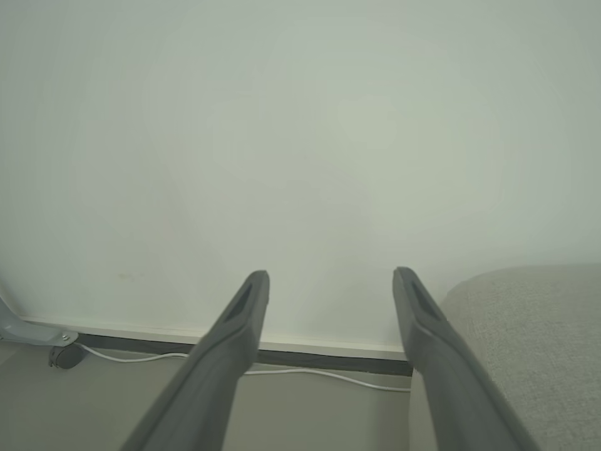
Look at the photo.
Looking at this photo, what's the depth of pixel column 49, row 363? 72.7cm.
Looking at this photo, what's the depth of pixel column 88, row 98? 50.9cm.
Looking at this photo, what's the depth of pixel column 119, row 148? 53.4cm.
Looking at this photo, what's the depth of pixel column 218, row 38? 42.5cm.
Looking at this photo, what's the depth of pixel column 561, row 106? 35.2cm.
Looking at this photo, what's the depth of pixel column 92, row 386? 67.8cm.
